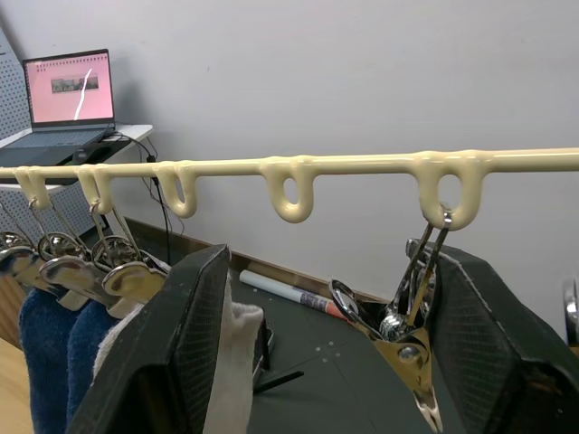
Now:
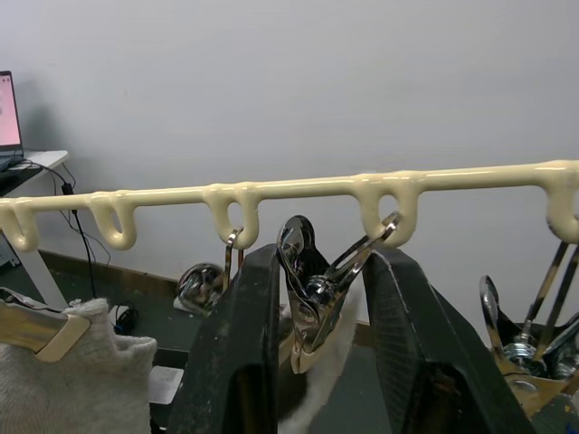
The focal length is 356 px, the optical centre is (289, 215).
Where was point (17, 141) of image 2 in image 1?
[110, 115]
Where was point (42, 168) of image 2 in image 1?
[130, 140]
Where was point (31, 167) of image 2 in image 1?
[121, 139]
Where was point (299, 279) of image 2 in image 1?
on the gripper
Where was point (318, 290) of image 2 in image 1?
moved
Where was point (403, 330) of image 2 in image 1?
on the gripper
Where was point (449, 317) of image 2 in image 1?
on the gripper
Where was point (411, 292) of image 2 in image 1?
on the gripper
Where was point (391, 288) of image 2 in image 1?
on the gripper
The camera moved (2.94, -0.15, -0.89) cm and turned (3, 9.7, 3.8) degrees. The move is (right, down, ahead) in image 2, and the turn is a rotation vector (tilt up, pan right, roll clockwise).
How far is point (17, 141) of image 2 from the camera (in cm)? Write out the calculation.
In image 1: (110, 115)
Lens distortion: small
Corrected for the turn = (110, 115) rotated by (-3, -9.7, -3.8) degrees = (23, 140)
Shift in x = 23 - 17 = 6 px, too small to triangulate
Depth by eye ≈ 90.9 cm
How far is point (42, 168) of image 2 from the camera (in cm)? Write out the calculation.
In image 1: (130, 140)
Lens distortion: small
Corrected for the turn = (130, 140) rotated by (-3, -9.7, -3.8) degrees = (48, 167)
Shift in x = 48 - 42 = 6 px, too small to triangulate
Depth by eye ≈ 86.2 cm
